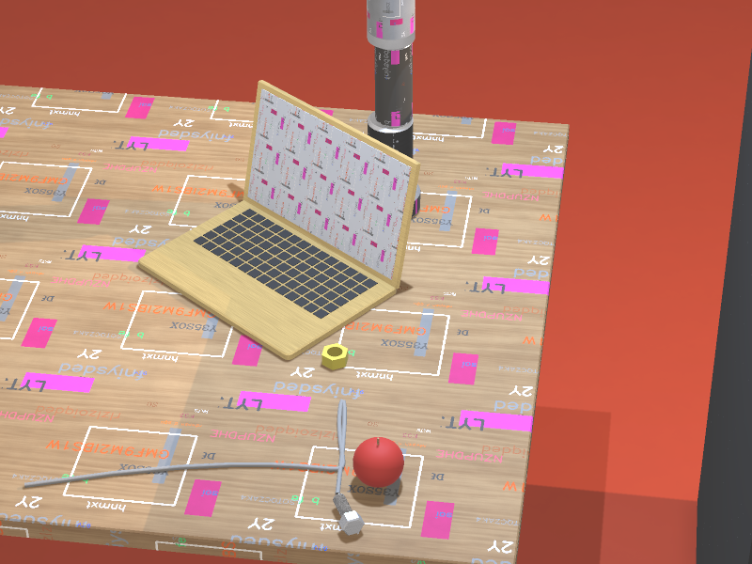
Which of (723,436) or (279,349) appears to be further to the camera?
(723,436)

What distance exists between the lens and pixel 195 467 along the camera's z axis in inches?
98.22

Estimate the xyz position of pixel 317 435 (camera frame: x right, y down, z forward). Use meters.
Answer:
(-0.075, 0.196, 2.547)

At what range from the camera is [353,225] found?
280.0 cm

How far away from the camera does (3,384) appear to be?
2633mm

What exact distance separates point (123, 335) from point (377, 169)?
414 mm

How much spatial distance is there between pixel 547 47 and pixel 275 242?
7.020 feet

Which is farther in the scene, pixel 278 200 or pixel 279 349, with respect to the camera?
pixel 278 200

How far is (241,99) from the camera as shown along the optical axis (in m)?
4.684

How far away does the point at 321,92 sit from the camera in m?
4.704

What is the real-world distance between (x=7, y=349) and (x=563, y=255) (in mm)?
1738

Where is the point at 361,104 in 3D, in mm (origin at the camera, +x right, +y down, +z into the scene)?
(-34, -414, 4659)

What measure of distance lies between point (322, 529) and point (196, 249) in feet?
1.944

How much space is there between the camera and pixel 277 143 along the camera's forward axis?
2.867m

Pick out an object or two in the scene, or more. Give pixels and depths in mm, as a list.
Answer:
- nut (335, 356): 2647 mm

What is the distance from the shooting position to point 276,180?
9.474 ft

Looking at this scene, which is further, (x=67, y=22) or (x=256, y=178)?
(x=67, y=22)

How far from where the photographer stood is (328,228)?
9.311 feet
